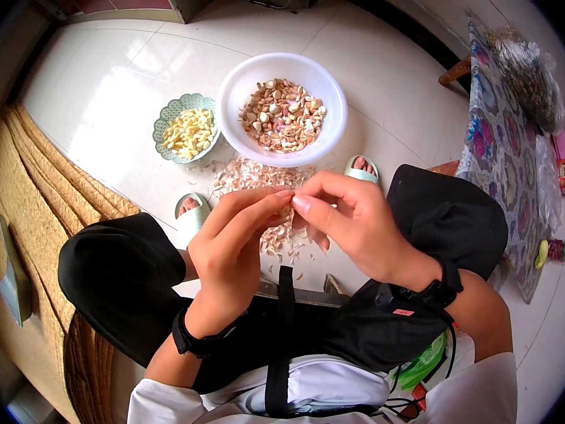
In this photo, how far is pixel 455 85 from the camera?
61.5cm

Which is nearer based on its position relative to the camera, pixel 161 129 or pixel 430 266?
pixel 430 266

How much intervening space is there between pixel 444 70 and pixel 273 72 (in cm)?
80.4

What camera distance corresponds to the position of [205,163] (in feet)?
1.92

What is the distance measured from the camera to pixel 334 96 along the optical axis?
0.52m

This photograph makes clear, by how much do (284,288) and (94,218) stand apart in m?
0.58

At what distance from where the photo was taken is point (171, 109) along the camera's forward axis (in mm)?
531

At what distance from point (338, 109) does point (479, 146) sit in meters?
0.38

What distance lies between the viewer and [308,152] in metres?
0.55

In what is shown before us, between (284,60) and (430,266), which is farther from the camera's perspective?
(284,60)

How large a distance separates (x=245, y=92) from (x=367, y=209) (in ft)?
1.86

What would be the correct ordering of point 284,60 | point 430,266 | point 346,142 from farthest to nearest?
point 346,142, point 284,60, point 430,266

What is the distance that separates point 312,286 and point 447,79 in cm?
98.5

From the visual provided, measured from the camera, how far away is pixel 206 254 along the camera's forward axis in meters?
0.14

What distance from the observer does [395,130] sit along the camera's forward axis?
0.62m

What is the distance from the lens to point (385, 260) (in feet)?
0.46

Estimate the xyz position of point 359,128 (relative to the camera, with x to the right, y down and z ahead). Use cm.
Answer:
(24.0, -26.2, 61.3)

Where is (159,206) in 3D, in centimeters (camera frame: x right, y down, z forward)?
(-37.0, -1.9, 57.9)

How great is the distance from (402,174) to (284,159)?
0.29 metres

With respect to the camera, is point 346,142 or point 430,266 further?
point 346,142

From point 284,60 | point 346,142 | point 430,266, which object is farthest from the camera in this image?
point 346,142

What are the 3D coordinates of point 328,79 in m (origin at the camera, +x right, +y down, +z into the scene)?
(0.126, -0.361, 0.502)

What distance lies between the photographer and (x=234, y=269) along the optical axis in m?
0.15
